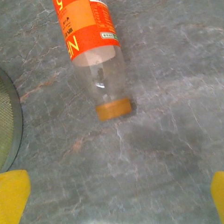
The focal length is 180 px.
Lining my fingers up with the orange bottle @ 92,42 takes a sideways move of 2.8 cm to the left.
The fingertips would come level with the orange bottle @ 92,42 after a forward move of 12.7 cm.
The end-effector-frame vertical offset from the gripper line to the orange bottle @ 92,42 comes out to 5.4 cm up.
